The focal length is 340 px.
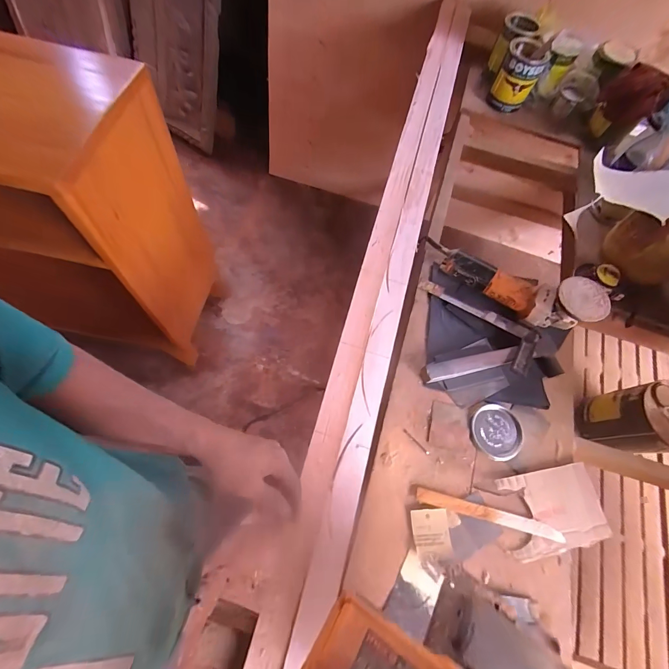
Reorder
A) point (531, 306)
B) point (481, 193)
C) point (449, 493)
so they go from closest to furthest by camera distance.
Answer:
point (449, 493), point (531, 306), point (481, 193)

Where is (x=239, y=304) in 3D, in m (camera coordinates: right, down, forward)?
(-0.432, -0.137, 1.553)

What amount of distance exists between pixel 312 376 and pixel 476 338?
85.0cm

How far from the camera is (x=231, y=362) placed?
4.697 ft

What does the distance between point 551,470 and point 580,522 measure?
9.0 centimetres

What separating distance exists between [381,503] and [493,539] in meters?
0.187

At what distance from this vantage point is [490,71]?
1.041 meters

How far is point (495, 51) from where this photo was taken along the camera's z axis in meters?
1.009

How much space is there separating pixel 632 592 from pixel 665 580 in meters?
0.107

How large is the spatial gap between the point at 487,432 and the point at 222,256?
148.4 centimetres

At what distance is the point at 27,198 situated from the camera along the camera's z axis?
0.668 meters

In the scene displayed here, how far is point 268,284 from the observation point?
5.378 ft

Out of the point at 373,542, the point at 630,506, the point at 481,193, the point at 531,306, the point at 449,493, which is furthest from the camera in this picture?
the point at 481,193

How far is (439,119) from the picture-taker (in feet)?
2.875

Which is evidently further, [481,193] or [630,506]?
[481,193]

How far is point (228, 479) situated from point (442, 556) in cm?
36.9

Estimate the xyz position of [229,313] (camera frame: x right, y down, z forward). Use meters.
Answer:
(-0.482, -0.095, 1.557)

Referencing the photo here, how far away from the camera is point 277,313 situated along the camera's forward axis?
158.8cm

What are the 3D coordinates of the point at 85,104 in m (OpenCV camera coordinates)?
(-0.581, -0.536, 0.791)

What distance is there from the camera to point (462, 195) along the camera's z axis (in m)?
1.711

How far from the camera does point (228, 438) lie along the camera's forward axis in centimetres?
36.5

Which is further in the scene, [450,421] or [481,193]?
[481,193]
